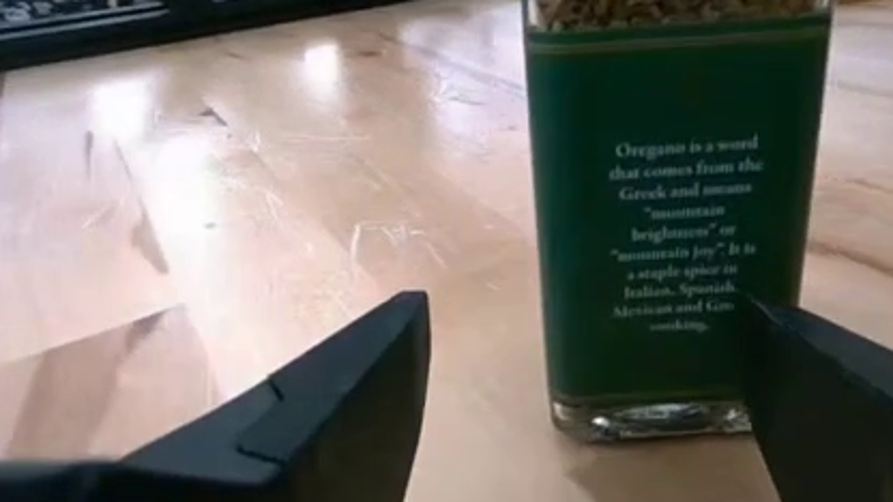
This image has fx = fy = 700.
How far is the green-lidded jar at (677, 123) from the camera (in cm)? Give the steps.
True span ≈ 4.1 cm
Opposite edges: (532, 133), (819, 115)
Span in the image = √((819 - 532)² + (133 - 115)²) = 288 px
Distance from the camera = focal length × true span / span in the image = 700 × 4.1 / 288 = 10.0 cm
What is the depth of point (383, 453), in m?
0.08
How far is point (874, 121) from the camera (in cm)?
25.9
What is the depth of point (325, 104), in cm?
33.0
